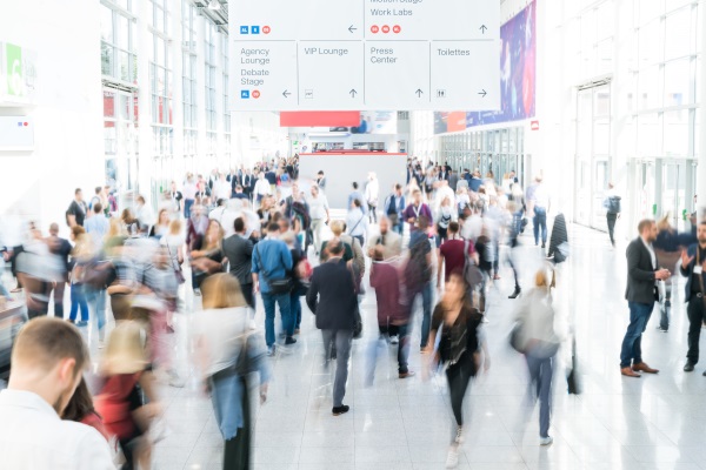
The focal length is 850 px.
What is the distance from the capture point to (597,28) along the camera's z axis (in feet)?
82.2

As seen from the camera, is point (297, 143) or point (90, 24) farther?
point (297, 143)

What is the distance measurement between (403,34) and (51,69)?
1092 cm

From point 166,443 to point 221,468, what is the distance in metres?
1.01

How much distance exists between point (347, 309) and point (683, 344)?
5.19 meters

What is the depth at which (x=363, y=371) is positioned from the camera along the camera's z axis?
977 cm

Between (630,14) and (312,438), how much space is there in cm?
1826

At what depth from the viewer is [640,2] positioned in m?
21.5

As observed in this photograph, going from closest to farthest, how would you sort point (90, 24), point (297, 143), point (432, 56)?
point (432, 56) < point (90, 24) < point (297, 143)

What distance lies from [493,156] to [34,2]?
21939mm

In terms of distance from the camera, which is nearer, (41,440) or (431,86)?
(41,440)

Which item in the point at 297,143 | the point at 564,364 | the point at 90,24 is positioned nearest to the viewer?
the point at 564,364

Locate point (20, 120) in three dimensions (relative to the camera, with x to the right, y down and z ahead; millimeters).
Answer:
(-7498, -2588, 19219)

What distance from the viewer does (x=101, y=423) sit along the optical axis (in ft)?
11.1

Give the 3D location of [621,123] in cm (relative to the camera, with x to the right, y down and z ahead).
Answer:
(712, -294, 2256)

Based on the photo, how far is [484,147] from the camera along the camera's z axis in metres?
38.9

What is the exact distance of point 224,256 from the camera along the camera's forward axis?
37.0 feet

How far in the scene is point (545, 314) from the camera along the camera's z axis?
7055 mm

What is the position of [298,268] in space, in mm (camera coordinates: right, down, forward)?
(-665, 408, 10359)

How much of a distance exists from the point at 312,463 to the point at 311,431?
32.3 inches

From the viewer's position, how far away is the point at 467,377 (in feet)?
22.5

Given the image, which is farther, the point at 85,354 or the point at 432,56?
the point at 432,56

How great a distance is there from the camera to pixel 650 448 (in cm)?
713
